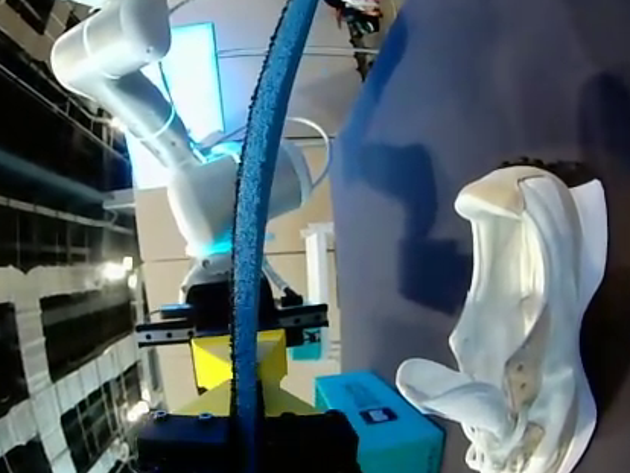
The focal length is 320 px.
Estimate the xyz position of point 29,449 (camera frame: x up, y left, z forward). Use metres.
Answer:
(-3.056, 3.869, 2.405)

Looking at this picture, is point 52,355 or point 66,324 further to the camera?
point 66,324

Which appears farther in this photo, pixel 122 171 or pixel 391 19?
pixel 122 171

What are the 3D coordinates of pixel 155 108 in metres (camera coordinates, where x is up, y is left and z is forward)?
(0.246, 0.283, 0.513)

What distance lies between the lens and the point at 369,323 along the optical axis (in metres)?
0.743

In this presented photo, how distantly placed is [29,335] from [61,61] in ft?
15.983

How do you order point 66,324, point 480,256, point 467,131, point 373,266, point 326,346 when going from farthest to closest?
1. point 66,324
2. point 326,346
3. point 373,266
4. point 467,131
5. point 480,256

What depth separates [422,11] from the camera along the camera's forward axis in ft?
1.194

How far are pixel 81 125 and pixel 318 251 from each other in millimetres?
5285

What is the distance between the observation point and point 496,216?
21.1 cm

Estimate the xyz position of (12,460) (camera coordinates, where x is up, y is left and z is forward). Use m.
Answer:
(-3.032, 3.855, 2.007)

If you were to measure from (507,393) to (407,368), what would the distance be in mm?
72

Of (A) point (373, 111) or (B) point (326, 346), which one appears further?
(B) point (326, 346)

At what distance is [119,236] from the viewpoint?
5.639 meters

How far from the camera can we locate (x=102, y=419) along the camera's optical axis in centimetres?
440.5

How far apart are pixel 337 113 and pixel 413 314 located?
2.124 metres

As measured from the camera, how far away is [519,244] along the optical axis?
21.2 centimetres

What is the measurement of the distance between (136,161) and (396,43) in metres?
1.835

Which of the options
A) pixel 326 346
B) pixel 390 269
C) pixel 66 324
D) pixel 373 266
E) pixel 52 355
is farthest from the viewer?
pixel 66 324

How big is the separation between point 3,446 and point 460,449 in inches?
199.93

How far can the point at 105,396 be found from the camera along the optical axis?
15.304 ft

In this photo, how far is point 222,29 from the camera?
2.149 metres

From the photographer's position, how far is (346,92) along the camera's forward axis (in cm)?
236.8
